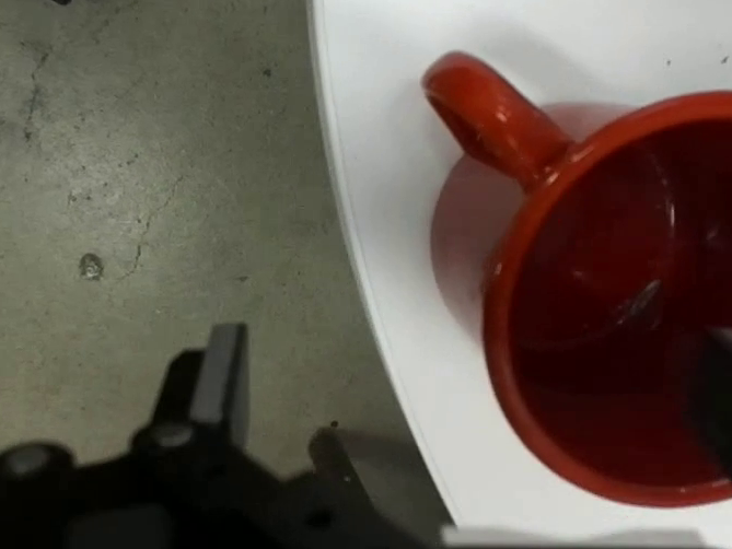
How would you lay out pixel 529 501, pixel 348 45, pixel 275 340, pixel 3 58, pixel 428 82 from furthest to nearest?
pixel 275 340 → pixel 3 58 → pixel 529 501 → pixel 348 45 → pixel 428 82

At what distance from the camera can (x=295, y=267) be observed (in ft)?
3.426

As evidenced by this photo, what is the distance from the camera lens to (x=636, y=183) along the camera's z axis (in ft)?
0.761

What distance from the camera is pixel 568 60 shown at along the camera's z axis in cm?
23.3

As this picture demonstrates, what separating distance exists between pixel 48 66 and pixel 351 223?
2.740ft

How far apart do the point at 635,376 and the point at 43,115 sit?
2.946 ft

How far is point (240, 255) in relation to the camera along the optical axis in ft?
3.375

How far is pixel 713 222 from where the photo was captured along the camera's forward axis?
22.3cm

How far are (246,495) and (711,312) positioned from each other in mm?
167

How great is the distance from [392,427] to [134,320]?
0.380m

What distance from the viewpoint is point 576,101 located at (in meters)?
0.236

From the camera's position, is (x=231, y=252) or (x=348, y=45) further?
(x=231, y=252)

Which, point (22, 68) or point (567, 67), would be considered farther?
point (22, 68)

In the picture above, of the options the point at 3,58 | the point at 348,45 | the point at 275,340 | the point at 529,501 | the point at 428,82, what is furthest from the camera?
the point at 275,340

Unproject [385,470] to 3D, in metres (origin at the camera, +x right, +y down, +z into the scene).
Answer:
(0.025, 0.261, 1.072)

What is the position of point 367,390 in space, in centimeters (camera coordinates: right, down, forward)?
(0.0, 15.9, 109.8)

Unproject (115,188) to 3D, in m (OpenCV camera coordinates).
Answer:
(-0.315, -0.108, 0.988)

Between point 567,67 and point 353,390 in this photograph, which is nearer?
point 567,67

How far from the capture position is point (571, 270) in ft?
0.778

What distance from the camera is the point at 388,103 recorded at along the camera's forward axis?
0.232m

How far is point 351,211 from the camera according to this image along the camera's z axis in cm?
24.0

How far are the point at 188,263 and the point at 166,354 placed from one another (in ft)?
0.417

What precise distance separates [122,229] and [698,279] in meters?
0.871
